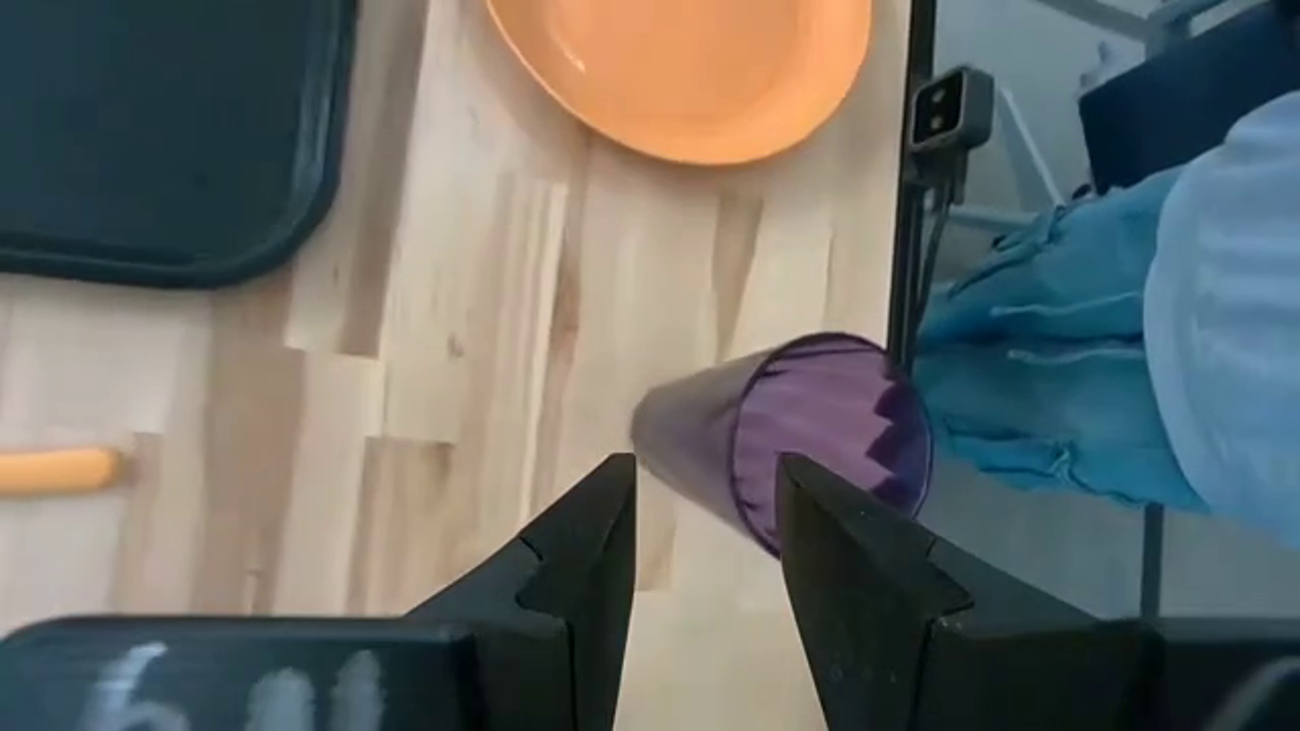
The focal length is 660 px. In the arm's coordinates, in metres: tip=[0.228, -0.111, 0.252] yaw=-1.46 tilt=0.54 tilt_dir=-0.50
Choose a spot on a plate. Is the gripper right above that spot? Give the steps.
Plate: at (705, 80)
Going straight down, the gripper lands at: (518, 445)
Gap right in the picture ≈ 0.113 m
Gap up in the picture ≈ 0.228 m
Picture right, in the arm's axes = (cos(yaw), sin(yaw)) = (cos(-1.46), sin(-1.46)) = (0.111, -0.994)
Picture up, in the arm's axes = (-sin(yaw), cos(yaw)) = (0.994, 0.111)
Move = gap right × picture right + gap up × picture up = 0.113 × (0.111, -0.994) + 0.228 × (0.994, 0.111) = (0.239, -0.087) m
New position = tip + move = (0.228, -0.111) + (0.239, -0.087) = (0.467, -0.198) m
Length of the move = √(0.239² + (-0.087)²) = 0.254 m
Lined up (within 0.02 m)? 0.254 ≥ 0.02, so no
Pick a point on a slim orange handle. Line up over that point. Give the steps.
Slim orange handle: at (66, 470)
Going straight down, the gripper lands at: (518, 445)
Gap right in the picture ≈ -0.203 m
Gap up in the picture ≈ -0.009 m
Picture right, in the arm's axes = (cos(yaw), sin(yaw)) = (cos(-1.46), sin(-1.46)) = (0.111, -0.994)
Picture up, in the arm's axes = (-sin(yaw), cos(yaw)) = (0.994, 0.111)
Move = gap right × picture right + gap up × picture up = -0.203 × (0.111, -0.994) + (-0.009) × (0.994, 0.111) = (-0.031, 0.201) m
New position = tip + move = (0.228, -0.111) + (-0.031, 0.201) = (0.197, 0.090) m
Length of the move = √((-0.031)² + 0.201²) = 0.203 m
Lined up to begin with (within 0.02 m)? 0.203 ≥ 0.02, so no
